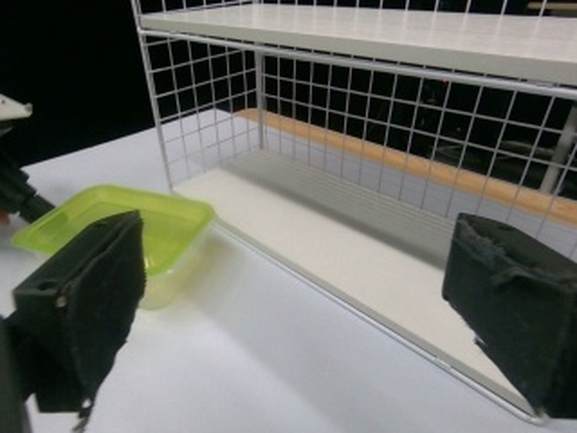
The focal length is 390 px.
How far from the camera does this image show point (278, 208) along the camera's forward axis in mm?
423

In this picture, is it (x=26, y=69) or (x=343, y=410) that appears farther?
(x=26, y=69)

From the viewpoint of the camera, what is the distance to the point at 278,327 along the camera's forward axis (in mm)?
304

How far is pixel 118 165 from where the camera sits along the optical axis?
0.547 meters

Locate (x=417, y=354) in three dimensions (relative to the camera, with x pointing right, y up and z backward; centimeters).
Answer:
(9.1, -9.8, -28.6)

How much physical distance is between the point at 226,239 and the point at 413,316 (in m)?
0.194

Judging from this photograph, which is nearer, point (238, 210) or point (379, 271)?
point (379, 271)

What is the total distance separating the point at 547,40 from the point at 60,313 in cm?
26.9

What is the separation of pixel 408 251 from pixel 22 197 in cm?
35.9

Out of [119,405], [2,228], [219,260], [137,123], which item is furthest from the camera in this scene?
[137,123]

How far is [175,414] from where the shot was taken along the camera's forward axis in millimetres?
242

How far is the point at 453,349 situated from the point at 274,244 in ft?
0.556

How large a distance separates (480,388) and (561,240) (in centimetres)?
20.3

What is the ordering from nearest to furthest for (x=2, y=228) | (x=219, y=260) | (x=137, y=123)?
(x=219, y=260)
(x=2, y=228)
(x=137, y=123)

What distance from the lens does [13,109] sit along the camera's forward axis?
0.330 meters

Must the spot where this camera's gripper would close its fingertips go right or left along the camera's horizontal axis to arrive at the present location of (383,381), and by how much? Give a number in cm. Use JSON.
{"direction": "right", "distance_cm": 6.3}

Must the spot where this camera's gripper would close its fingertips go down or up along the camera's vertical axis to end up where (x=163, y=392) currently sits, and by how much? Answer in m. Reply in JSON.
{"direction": "down", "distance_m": 0.111}

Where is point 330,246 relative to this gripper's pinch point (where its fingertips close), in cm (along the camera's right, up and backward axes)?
(3.9, -2.1, -25.4)

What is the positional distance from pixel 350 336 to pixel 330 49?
8.02 inches

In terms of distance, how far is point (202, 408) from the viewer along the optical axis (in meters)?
0.247

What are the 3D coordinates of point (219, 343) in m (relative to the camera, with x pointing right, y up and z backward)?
(-0.052, -0.095, -0.290)

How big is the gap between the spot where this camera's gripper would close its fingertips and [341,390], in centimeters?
18.7

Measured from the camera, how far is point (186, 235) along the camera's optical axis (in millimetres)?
329

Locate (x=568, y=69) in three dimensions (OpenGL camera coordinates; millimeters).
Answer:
(121, 64, -180)

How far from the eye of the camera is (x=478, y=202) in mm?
427

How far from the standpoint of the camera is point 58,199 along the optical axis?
1.525 feet

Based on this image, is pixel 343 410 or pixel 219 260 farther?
pixel 219 260
